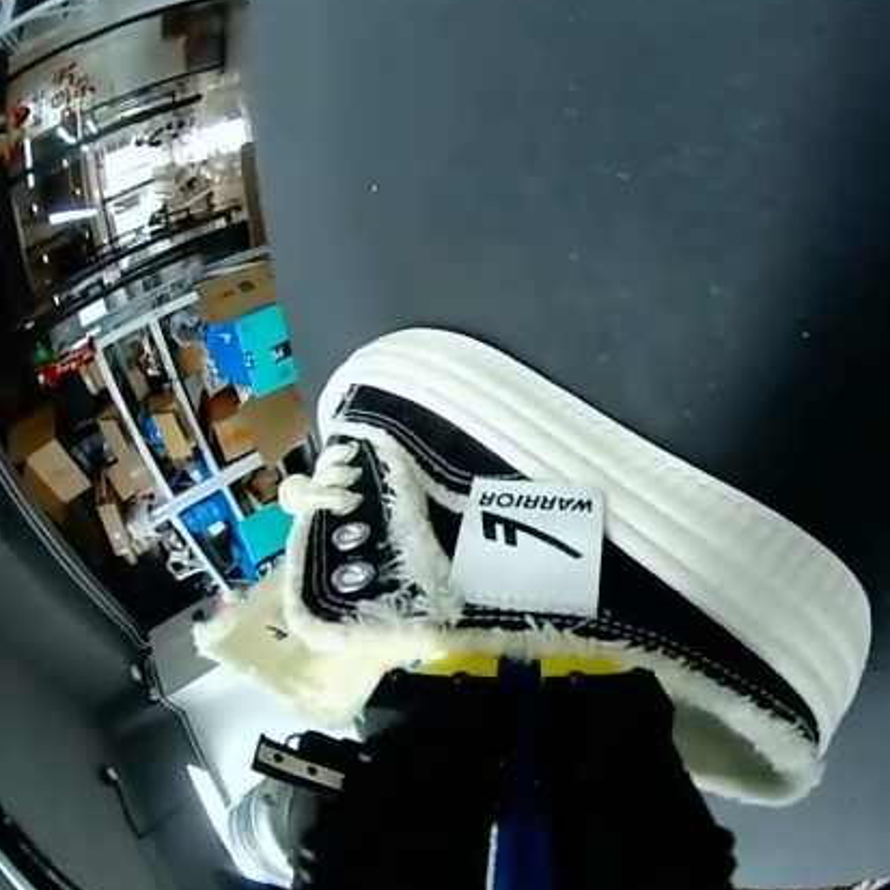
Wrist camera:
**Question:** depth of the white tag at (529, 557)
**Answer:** 11cm

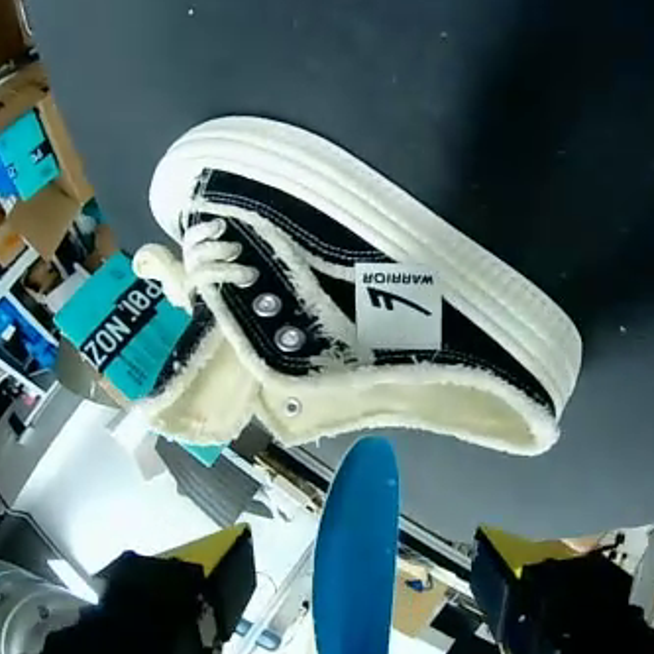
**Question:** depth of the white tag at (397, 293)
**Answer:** 15cm

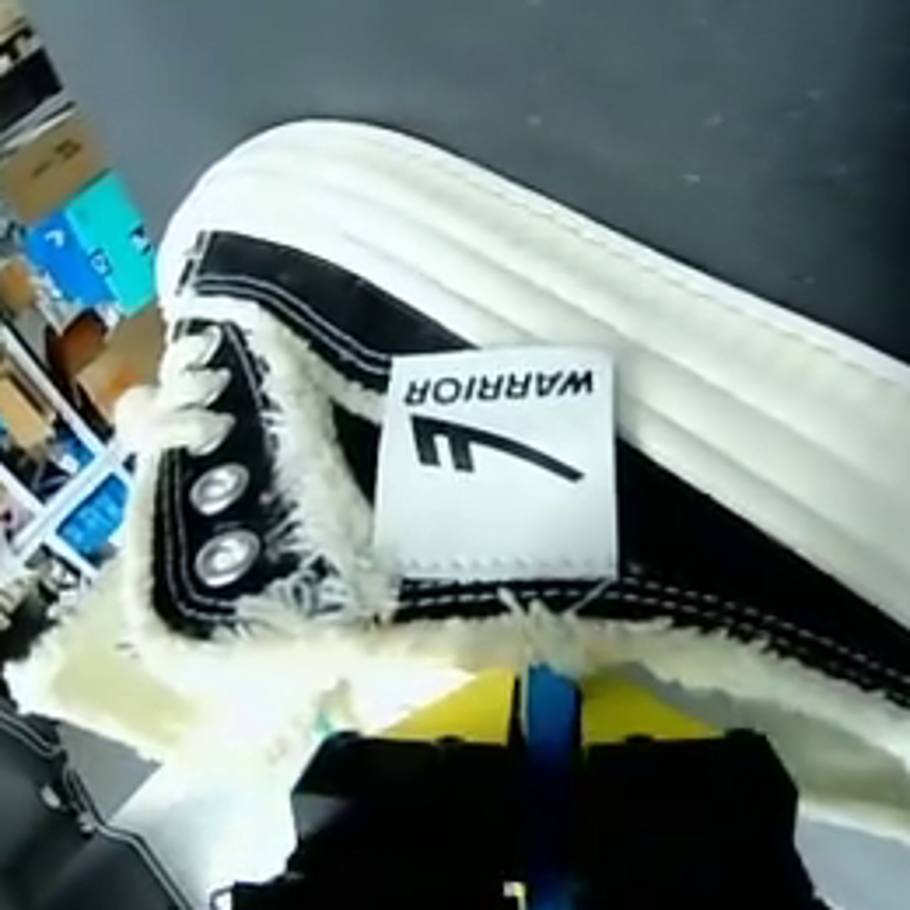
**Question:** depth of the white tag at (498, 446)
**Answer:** 10cm

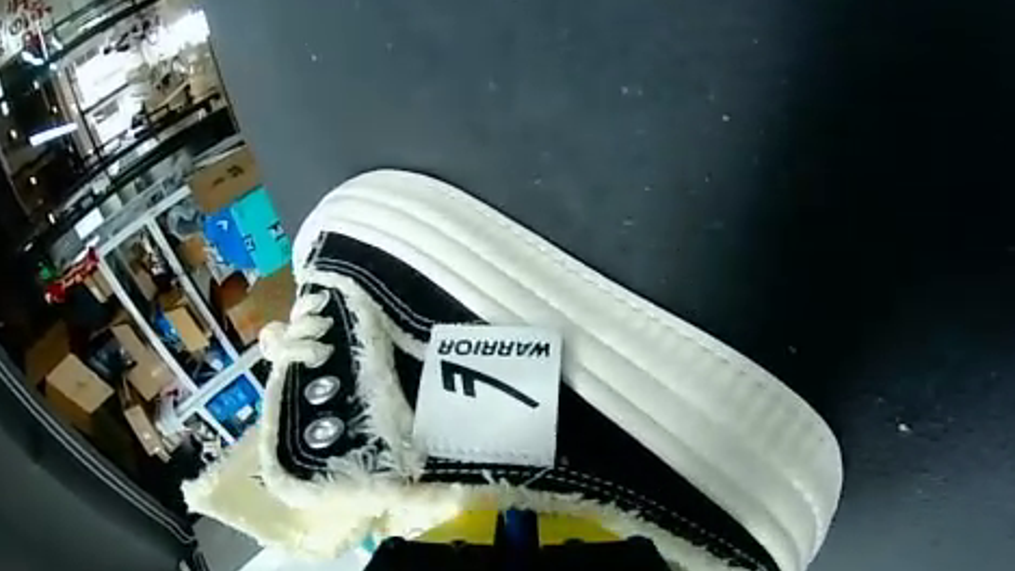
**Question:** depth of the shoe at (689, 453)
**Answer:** 10cm

